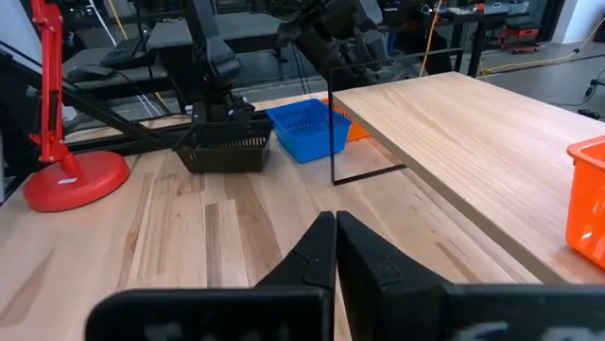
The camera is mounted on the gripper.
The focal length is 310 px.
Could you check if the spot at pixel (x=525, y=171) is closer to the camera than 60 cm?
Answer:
yep
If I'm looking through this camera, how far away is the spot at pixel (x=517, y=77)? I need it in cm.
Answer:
319.2 cm
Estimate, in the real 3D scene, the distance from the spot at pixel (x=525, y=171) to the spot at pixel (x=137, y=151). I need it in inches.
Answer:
24.9 in
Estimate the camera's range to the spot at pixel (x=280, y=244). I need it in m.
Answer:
0.380 m
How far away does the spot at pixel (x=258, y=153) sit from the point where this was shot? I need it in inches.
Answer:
20.0 in
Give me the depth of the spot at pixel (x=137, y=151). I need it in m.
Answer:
0.610 m
